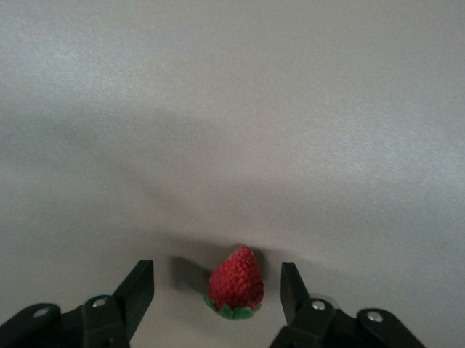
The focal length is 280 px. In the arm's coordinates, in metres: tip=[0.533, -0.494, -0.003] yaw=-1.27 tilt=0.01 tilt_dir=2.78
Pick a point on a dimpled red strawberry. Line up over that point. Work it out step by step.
Dimpled red strawberry: at (235, 297)
Spot straight below the gripper: (217, 283)
Error right in the image: about 0.011 m
Error up in the image: about 0.005 m (as if seen from straight overhead; perspective puts the point's pixel below the landing spot)
Image right, in the arm's axes = (cos(yaw), sin(yaw)) = (cos(-1.27), sin(-1.27)) = (0.296, -0.955)
Image up, in the arm's axes = (-sin(yaw), cos(yaw)) = (0.955, 0.296)
Move = error right * image right + error up * image up = 0.011 * (0.296, -0.955) + 0.005 * (0.955, 0.296) = (0.008, -0.009) m
Goal = tip + move = (0.533, -0.494) + (0.008, -0.009) = (0.541, -0.503) m
Length of the move = sqrt(0.008^2 + (-0.009)^2) = 0.012 m
Lined up to begin with (within 0.02 m)? 0.012 < 0.02, so yes
